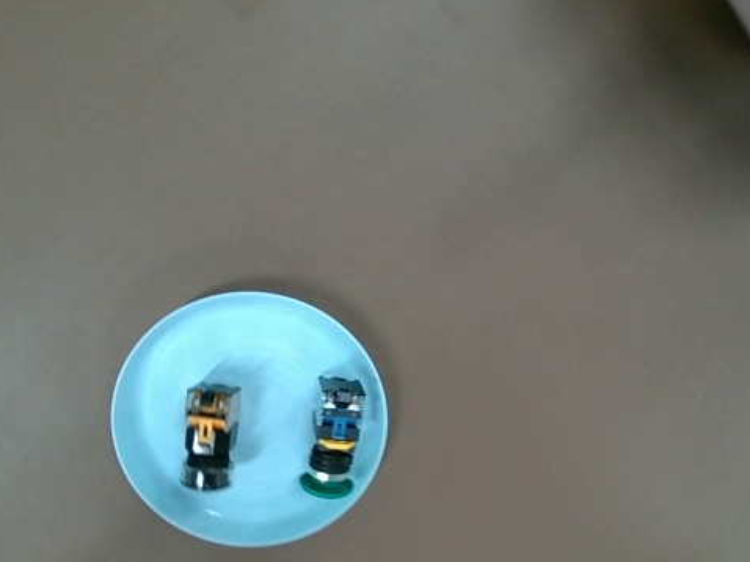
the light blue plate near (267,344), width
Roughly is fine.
About 185 mm across.

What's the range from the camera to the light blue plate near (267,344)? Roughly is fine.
417 mm from the camera.

